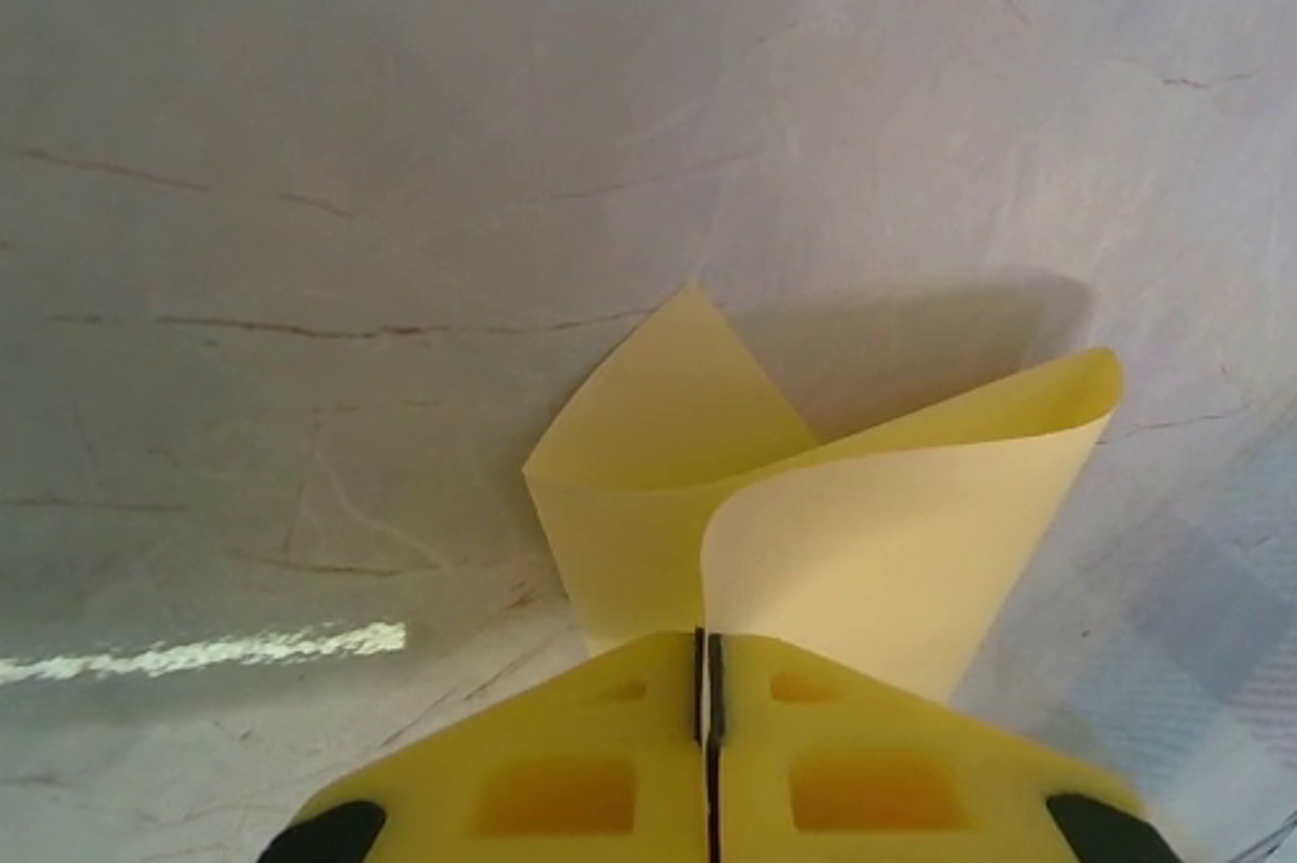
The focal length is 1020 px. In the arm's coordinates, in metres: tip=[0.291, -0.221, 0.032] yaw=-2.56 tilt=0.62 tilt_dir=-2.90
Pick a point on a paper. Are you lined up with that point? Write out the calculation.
Paper: pixel (822, 507)
Where the gripper would land if lowered vertically: (661, 627)
Offset right in the picture ~ 0.018 m
Offset up in the picture ~ 0.007 m
Picture right, in the arm's axes = (cos(yaw), sin(yaw)) = (cos(-2.56), sin(-2.56)) = (-0.836, -0.549)
Picture up, in the arm's axes = (-sin(yaw), cos(yaw)) = (0.549, -0.836)
Move = offset right * picture right + offset up * picture up = 0.018 * (-0.836, -0.549) + 0.007 * (0.549, -0.836) = (-0.011, -0.016) m
New position = tip + move = (0.291, -0.221) + (-0.011, -0.016) = (0.280, -0.237) m
Length of the move = sqrt((-0.011)**2 + (-0.016)**2) = 0.019 m
Lined up (within 0.02 m)? 0.019 < 0.02, so yes
